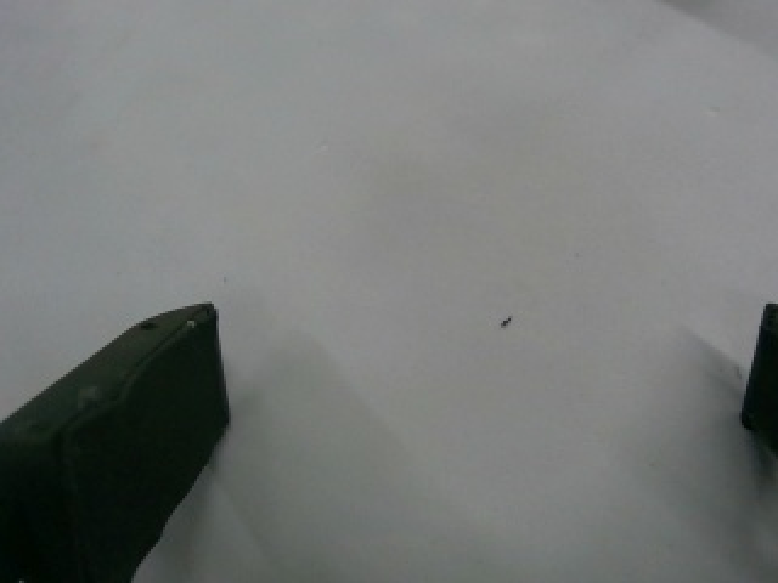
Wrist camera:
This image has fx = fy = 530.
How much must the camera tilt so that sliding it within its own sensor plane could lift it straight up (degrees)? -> 63 degrees
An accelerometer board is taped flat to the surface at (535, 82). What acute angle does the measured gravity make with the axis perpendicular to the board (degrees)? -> 0 degrees
